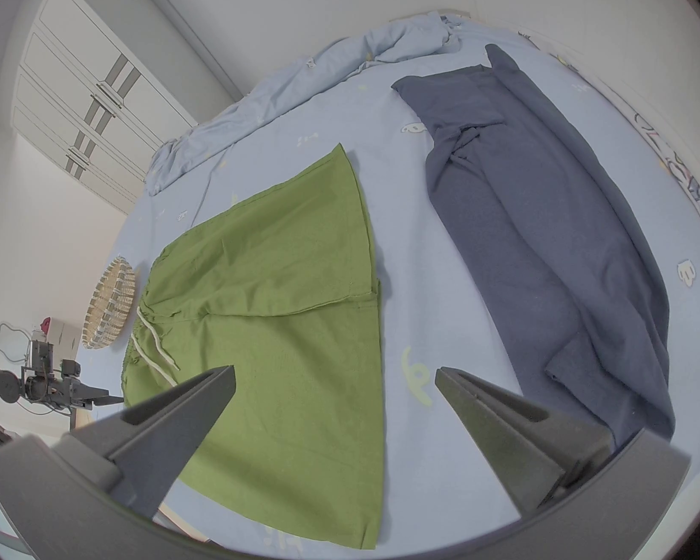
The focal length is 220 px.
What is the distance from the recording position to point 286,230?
0.300 m

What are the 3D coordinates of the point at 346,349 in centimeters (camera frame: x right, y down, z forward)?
(-0.3, 6.5, 20.5)

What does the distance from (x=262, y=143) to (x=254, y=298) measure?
447 mm

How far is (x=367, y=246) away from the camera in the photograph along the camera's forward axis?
23.7 cm

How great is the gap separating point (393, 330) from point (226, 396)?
0.154m

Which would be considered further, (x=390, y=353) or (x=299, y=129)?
(x=299, y=129)

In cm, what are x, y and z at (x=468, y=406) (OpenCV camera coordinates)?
(4.5, 4.8, 7.3)

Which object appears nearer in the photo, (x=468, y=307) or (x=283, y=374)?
(x=468, y=307)

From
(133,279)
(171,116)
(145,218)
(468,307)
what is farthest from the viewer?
(171,116)

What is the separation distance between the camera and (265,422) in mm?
201

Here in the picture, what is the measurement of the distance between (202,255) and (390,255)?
287 mm

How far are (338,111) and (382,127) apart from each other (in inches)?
6.09

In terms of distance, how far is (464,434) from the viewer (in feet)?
0.487

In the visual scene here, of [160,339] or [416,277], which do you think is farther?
[160,339]

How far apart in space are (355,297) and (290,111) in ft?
1.955

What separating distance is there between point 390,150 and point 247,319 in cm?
31.1

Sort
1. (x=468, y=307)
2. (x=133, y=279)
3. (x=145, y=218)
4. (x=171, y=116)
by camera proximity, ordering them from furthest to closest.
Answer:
(x=171, y=116)
(x=145, y=218)
(x=133, y=279)
(x=468, y=307)

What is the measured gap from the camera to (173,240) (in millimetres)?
447

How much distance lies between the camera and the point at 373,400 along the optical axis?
0.181 m

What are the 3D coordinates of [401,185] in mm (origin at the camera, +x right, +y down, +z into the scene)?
(68, -120, 266)

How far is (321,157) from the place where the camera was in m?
0.352

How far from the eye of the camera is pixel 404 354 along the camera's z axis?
19.1 centimetres

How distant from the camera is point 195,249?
308 millimetres
